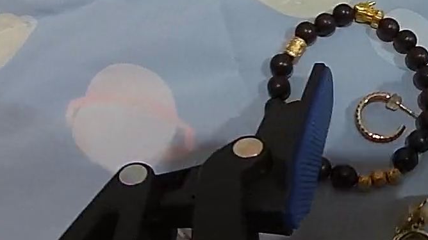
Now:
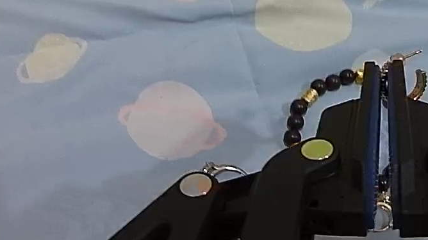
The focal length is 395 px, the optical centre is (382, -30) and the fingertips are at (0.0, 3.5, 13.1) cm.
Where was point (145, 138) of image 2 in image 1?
[94, 143]
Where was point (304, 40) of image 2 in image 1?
out of view
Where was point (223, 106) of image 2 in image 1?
[192, 94]
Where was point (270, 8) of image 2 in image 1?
out of view
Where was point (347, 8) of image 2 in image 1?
out of view
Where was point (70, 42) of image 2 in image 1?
[19, 22]
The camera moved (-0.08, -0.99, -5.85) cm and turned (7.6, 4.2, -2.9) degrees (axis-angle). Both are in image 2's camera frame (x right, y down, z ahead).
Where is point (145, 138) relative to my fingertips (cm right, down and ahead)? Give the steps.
Match in image 1: (94, 143)
Lens distortion: too large to triangulate
Estimated depth ≈ 14.0 cm
Right of the camera ≈ -10.5 cm
Down from the camera ≈ 7.5 cm
From the fingertips = (right, down, depth) − fingertips = (-10.5, 7.5, 14.0) − (0.0, 3.5, 13.1) = (-10.5, 4.0, 0.9) cm
Is that point where the fingertips would close? no
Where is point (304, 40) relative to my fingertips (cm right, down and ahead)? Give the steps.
Match in image 1: out of view, so can't triangulate
Estimated depth ≈ 20.3 cm
Right of the camera ≈ -4.2 cm
Down from the camera ≈ 3.7 cm
From the fingertips = (right, down, depth) − fingertips = (-4.2, 3.7, 20.3) − (0.0, 3.5, 13.1) = (-4.2, 0.2, 7.2) cm
Is that point where the fingertips would close? no
